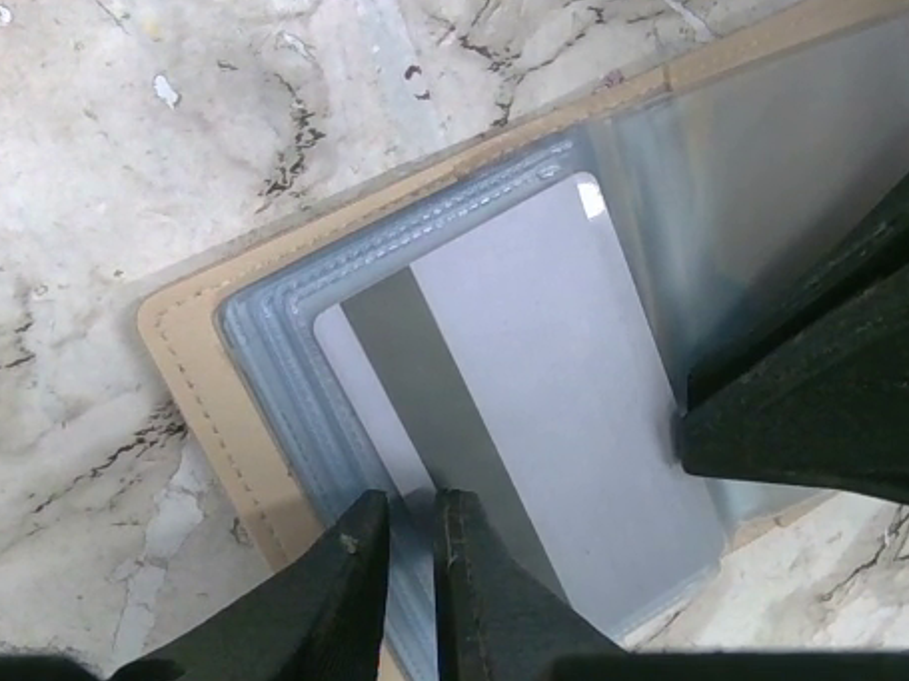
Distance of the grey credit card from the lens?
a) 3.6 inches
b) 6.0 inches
b)
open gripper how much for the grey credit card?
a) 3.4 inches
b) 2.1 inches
b)
